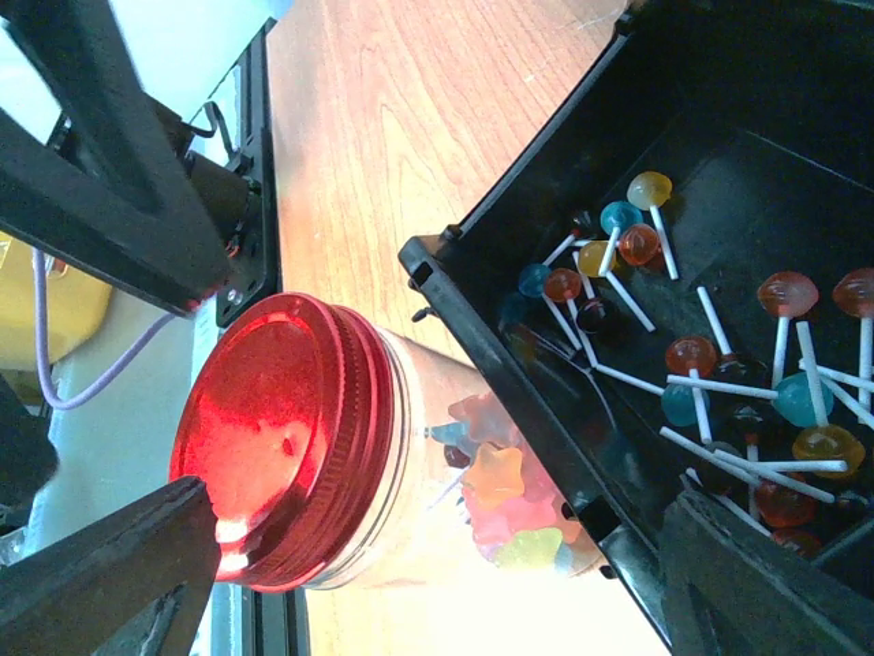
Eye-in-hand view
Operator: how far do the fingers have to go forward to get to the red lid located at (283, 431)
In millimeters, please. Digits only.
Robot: 14
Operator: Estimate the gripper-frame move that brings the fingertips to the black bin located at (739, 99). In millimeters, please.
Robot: right 98, up 64, forward 123
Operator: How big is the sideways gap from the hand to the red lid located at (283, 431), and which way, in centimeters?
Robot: left 3.2
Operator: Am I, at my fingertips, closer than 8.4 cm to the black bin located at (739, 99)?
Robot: no
